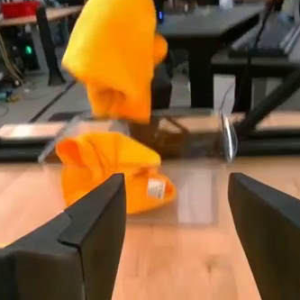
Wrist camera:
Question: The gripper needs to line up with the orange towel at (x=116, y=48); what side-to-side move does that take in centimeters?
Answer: Best guess: 4.2 cm to the left.

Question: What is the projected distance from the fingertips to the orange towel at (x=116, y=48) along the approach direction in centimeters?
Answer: It's 18.3 cm.

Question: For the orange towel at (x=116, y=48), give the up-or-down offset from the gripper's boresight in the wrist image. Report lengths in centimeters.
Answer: The orange towel at (x=116, y=48) is 4.3 cm up.

